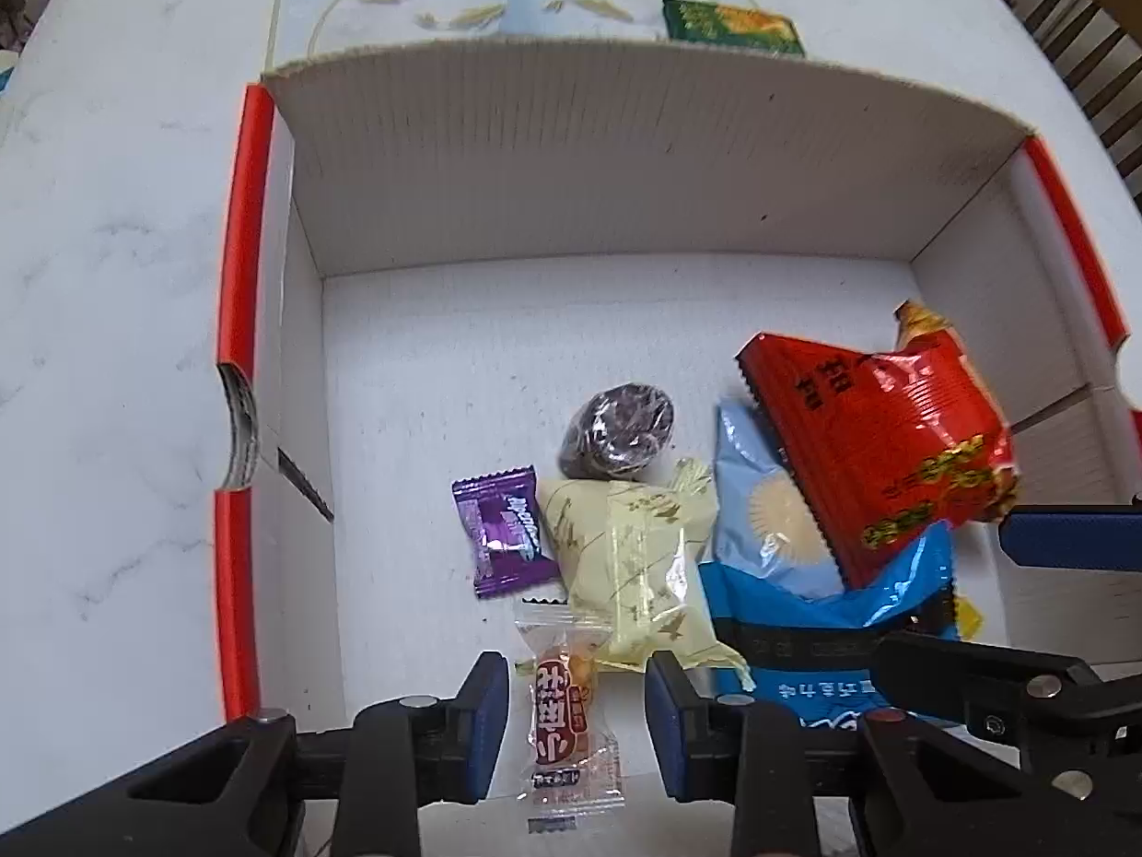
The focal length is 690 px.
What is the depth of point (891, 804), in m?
0.068
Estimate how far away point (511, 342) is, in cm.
25.8
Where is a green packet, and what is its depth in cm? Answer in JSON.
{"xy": [730, 26], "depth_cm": 31.4}
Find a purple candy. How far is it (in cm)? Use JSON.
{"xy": [496, 525], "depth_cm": 23.3}
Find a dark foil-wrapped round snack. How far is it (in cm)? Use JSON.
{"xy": [621, 430], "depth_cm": 22.1}
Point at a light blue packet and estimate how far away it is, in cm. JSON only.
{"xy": [768, 518], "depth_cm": 23.9}
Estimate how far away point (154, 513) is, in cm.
22.4
